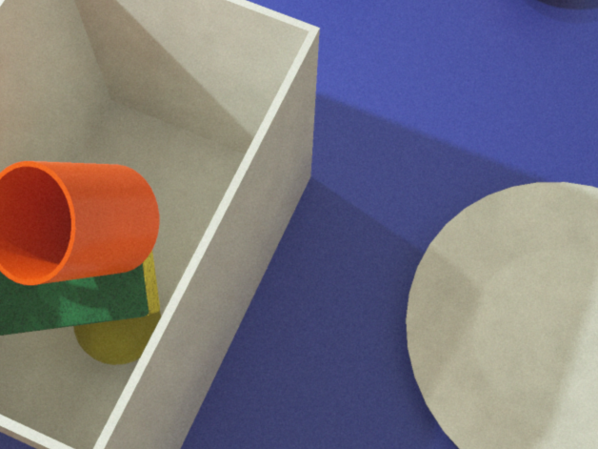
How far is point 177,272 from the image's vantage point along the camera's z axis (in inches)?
28.27

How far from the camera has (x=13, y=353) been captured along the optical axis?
69.0 centimetres

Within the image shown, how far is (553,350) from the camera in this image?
69.6cm

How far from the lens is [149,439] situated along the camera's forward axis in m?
0.550

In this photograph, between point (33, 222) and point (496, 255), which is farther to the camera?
point (496, 255)

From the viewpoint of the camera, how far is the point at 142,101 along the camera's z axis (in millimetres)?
754

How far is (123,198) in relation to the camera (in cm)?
53.8

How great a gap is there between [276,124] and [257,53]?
0.084 metres

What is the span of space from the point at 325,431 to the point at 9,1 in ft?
1.274

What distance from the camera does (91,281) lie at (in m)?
0.598

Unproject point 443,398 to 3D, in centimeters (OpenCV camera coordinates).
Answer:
(11.2, 13.5, 66.7)

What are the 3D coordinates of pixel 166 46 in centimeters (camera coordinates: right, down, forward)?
(-10.0, -13.4, 64.9)

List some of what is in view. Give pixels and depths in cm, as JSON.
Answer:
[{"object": "plate", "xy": [563, 327], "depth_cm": 70.3}, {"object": "mug", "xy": [43, 221], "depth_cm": 57.0}]

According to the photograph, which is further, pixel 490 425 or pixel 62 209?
pixel 490 425

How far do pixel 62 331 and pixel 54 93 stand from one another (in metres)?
0.190

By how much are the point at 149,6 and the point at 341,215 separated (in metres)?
0.245

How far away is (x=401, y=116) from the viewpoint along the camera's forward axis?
781mm
